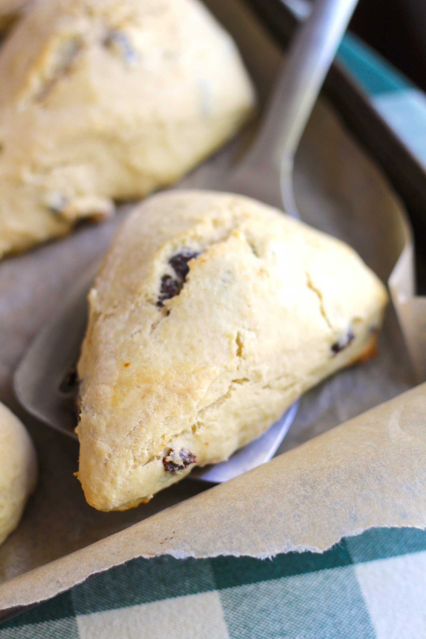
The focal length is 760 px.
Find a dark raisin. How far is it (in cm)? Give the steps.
Location: (179, 280)
Edge pixels: (160, 306), (188, 250)
Size in pixels = sqrt((188 - 160)^2 + (306 - 250)^2) = 63 px
True size: about 1.6 cm
Distance from the camera = focal length * true size / size in pixels = 760 * 1.6 / 63 = 19.3 cm
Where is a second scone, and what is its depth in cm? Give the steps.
Location: (210, 337)
Edge pixels: (80, 462), (317, 232)
Size in pixels = sqrt((317 - 80)^2 + (462 - 232)^2) = 330 px
True size: about 8.4 cm
Distance from the camera = focal length * true size / size in pixels = 760 * 8.4 / 330 = 19.3 cm
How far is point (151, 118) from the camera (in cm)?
24.8
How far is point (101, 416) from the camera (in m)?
0.182
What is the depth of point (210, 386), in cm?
18.6
